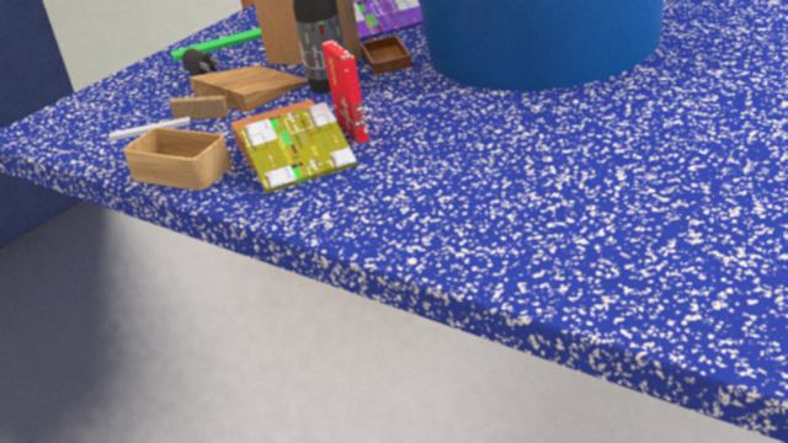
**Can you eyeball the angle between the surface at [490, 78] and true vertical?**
4 deg

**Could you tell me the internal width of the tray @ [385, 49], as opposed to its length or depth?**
1.5 inches

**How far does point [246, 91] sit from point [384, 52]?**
6.5 inches

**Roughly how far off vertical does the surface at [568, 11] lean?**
1 deg

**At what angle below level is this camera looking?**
31 deg

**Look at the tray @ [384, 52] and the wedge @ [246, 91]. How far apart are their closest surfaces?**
2.5 inches

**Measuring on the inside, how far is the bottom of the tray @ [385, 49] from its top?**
0.4 inches

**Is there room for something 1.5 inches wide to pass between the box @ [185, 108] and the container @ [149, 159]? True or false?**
true

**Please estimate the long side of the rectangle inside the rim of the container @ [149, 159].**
3.1 inches

